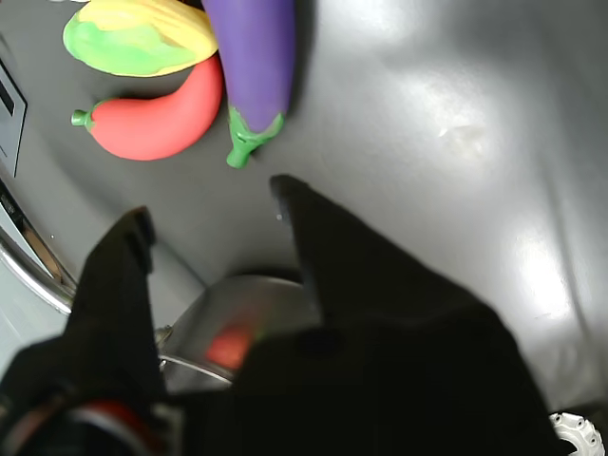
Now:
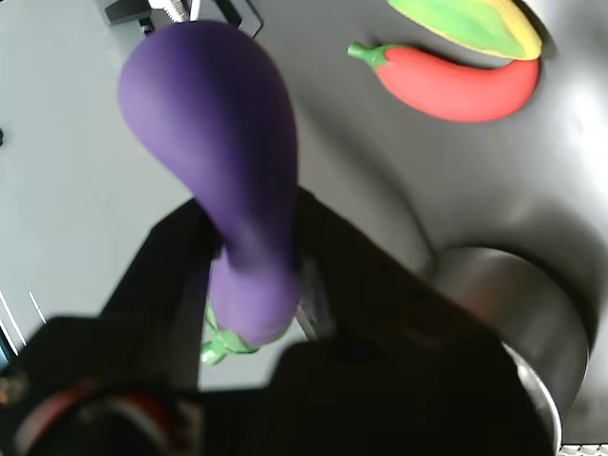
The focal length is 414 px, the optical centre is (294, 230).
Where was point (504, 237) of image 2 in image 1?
[261, 257]
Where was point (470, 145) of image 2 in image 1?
[194, 176]
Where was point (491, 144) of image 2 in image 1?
[210, 169]
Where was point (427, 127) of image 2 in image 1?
[154, 170]
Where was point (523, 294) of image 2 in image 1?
[279, 317]
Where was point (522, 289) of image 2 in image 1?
[277, 312]
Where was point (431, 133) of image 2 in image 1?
[160, 174]
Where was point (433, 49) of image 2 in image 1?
[136, 91]
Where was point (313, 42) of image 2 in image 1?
[57, 114]
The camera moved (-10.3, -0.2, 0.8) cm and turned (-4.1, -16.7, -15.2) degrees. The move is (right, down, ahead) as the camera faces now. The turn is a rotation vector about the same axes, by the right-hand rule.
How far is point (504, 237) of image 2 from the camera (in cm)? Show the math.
In image 1: (261, 257)
Lens distortion: too large to triangulate
Estimated depth ≈ 28.3 cm
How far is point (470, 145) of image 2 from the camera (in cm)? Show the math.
In image 1: (194, 176)
Lens distortion: too large to triangulate
Estimated depth ≈ 27.4 cm
